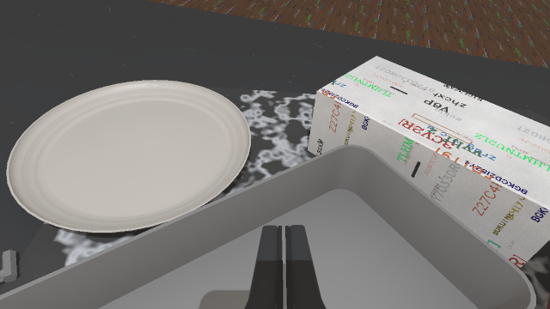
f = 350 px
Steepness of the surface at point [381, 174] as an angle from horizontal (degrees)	90°
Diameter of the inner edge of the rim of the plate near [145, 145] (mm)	136 millimeters
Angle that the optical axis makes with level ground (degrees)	42°
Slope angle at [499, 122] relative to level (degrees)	0°
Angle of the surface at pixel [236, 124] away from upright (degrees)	61°
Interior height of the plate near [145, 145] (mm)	8 millimeters
